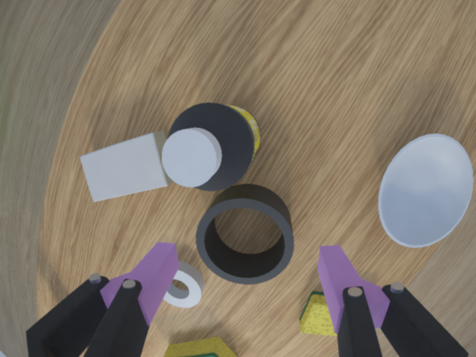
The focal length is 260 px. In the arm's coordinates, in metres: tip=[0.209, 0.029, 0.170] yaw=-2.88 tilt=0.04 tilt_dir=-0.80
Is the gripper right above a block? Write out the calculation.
Block: pixel (126, 167)
Spot straight below the gripper: (263, 173)
Gap right in the image ≈ -0.140 m
Gap up in the image ≈ 0.011 m
Image right, in the arm's axes = (cos(yaw), sin(yaw)) = (cos(-2.88), sin(-2.88)) = (-0.966, -0.259)
Image up, in the arm's axes = (-sin(yaw), cos(yaw)) = (0.259, -0.966)
Move = gap right × image right + gap up × image up = -0.140 × (-0.966, -0.259) + 0.011 × (0.259, -0.966) = (0.138, 0.026) m
Goal = tip + move = (0.209, 0.029) + (0.138, 0.026) = (0.347, 0.055) m
Length of the move = √(0.138² + 0.026²) = 0.140 m
Lined up (within 0.02 m)? 0.140 ≥ 0.02, so no
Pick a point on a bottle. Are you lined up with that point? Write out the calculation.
Bottle: pixel (203, 151)
Spot straight below the gripper: (263, 173)
Gap right in the image ≈ -0.023 m
Gap up in the image ≈ 0.043 m
Image right, in the arm's axes = (cos(yaw), sin(yaw)) = (cos(-2.88), sin(-2.88)) = (-0.966, -0.259)
Image up, in the arm's axes = (-sin(yaw), cos(yaw)) = (0.259, -0.966)
Move = gap right × image right + gap up × image up = -0.023 × (-0.966, -0.259) + 0.043 × (0.259, -0.966) = (0.033, -0.036) m
Goal = tip + move = (0.209, 0.029) + (0.033, -0.036) = (0.242, -0.007) m
Length of the move = √(0.033² + (-0.036)²) = 0.049 m
Lined up (within 0.02 m)? 0.049 ≥ 0.02, so no
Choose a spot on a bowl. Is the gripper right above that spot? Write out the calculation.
Bowl: pixel (425, 190)
Spot straight below the gripper: (263, 173)
Gap right in the image ≈ 0.189 m
Gap up in the image ≈ -0.021 m
Image right, in the arm's axes = (cos(yaw), sin(yaw)) = (cos(-2.88), sin(-2.88)) = (-0.966, -0.259)
Image up, in the arm's axes = (-sin(yaw), cos(yaw)) = (0.259, -0.966)
Move = gap right × image right + gap up × image up = 0.189 × (-0.966, -0.259) + (-0.021) × (0.259, -0.966) = (-0.188, -0.029) m
Goal = tip + move = (0.209, 0.029) + (-0.188, -0.029) = (0.021, 0.000) m
Length of the move = √((-0.188)² + (-0.029)²) = 0.190 m
Lined up (within 0.02 m)? 0.190 ≥ 0.02, so no
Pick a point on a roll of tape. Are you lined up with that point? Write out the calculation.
Roll of tape: pixel (239, 261)
Spot straight below the gripper: (263, 173)
Gap right in the image ≈ -0.024 m
Gap up in the image ≈ -0.095 m
Image right, in the arm's axes = (cos(yaw), sin(yaw)) = (cos(-2.88), sin(-2.88)) = (-0.966, -0.259)
Image up, in the arm's axes = (-sin(yaw), cos(yaw)) = (0.259, -0.966)
Move = gap right × image right + gap up × image up = -0.024 × (-0.966, -0.259) + (-0.095) × (0.259, -0.966) = (-0.001, 0.098) m
Goal = tip + move = (0.209, 0.029) + (-0.001, 0.098) = (0.208, 0.127) m
Length of the move = √((-0.001)² + 0.098²) = 0.098 m
Lined up (within 0.02 m)? 0.098 ≥ 0.02, so no
